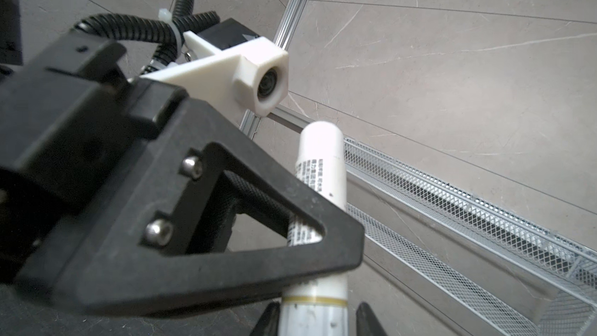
To aim the arm at the white glue-stick tube, jog it 0.001 metres left and 0.016 metres up.
In this image, the depth of the white glue-stick tube is roughly 0.078 metres.
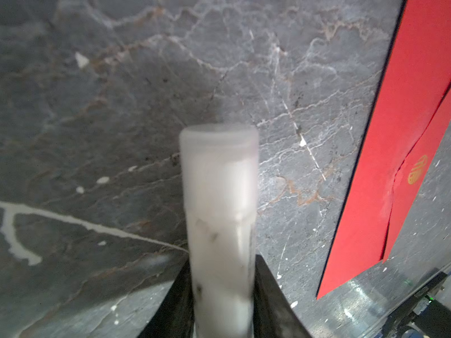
To aim the arm at the gold emblem, jog it 0.168 metres right and 0.003 metres up.
In this image, the depth of the bright red paper envelope is roughly 0.110 metres.
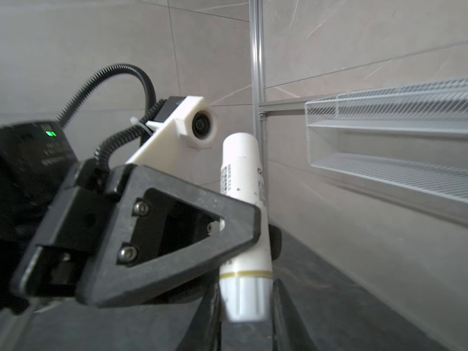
In this image, the depth of the white glue-stick tube is roughly 0.081 metres.
